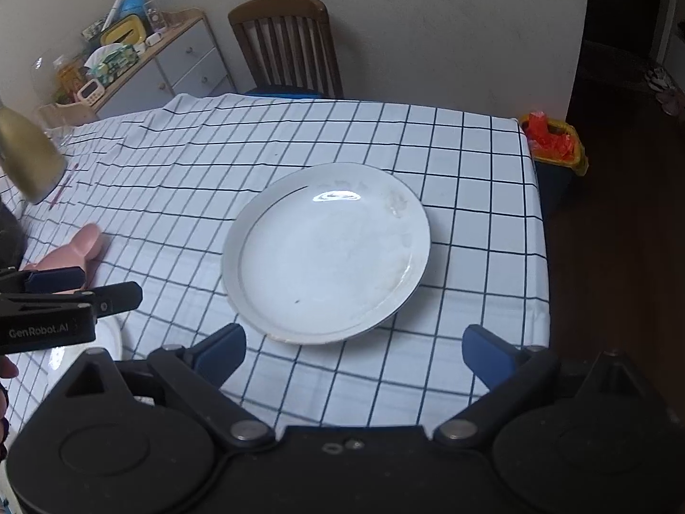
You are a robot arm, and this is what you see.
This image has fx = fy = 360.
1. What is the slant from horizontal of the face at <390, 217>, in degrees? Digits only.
33
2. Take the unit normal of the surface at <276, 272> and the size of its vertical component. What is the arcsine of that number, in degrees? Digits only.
74
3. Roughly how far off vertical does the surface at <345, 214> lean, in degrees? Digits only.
75
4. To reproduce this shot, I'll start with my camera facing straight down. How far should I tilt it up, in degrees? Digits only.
34
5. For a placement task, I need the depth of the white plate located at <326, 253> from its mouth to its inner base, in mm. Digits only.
32
